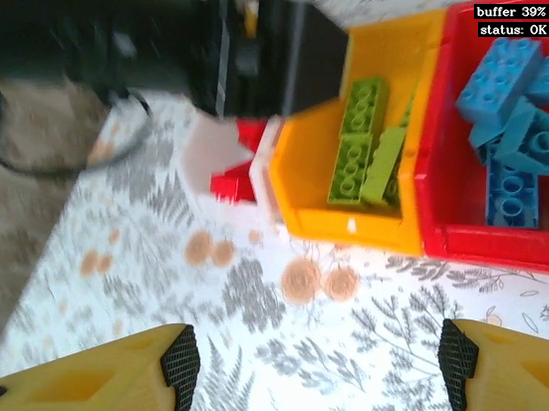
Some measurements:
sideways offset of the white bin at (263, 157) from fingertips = 4.1 cm left
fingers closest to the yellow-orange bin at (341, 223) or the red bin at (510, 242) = The red bin
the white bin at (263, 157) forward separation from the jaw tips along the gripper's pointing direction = 23.7 cm
